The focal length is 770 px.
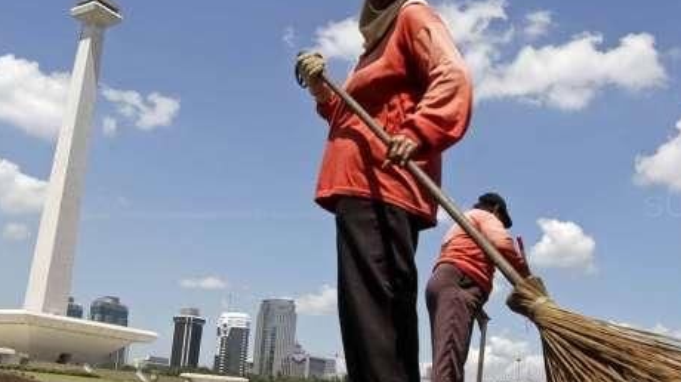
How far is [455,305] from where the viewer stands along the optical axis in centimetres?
470

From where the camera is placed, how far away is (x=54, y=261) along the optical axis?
142 ft

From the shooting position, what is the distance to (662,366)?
2486 mm

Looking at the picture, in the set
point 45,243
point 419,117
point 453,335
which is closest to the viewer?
point 419,117

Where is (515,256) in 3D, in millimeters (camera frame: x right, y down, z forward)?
(948, 355, 4106)

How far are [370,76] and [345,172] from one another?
42 cm

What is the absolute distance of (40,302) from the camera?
4354 centimetres

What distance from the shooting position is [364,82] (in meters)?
2.97

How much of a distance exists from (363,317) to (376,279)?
0.45ft

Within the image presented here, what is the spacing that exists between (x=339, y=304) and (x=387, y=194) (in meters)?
0.42

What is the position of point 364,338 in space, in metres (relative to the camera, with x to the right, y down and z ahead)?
(0.08, 0.50, 2.58)

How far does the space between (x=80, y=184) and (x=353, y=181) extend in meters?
45.2

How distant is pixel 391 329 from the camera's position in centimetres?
260

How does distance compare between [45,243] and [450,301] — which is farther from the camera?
[45,243]

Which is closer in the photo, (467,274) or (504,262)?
(504,262)

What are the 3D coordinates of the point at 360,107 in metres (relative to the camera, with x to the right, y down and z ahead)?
(0.07, -0.31, 2.84)

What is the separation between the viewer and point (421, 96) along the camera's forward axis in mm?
2967

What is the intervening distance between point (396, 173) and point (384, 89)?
0.39 meters

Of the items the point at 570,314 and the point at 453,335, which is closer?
the point at 570,314

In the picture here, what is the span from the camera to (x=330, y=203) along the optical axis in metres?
2.84

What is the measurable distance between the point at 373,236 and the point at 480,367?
3368 millimetres

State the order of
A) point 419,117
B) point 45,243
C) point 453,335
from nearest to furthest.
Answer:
point 419,117, point 453,335, point 45,243

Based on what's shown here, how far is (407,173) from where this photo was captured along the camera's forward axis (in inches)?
107
